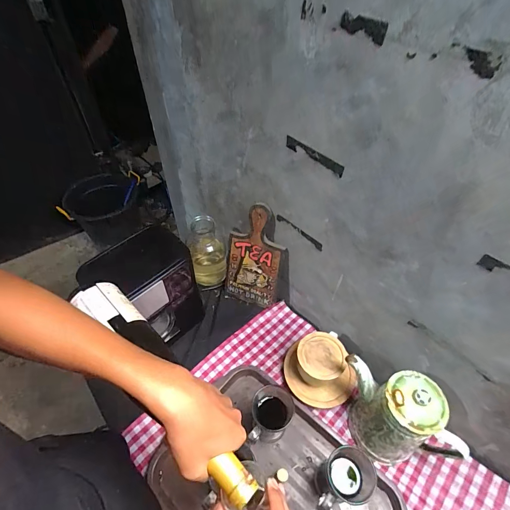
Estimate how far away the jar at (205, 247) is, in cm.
84.0
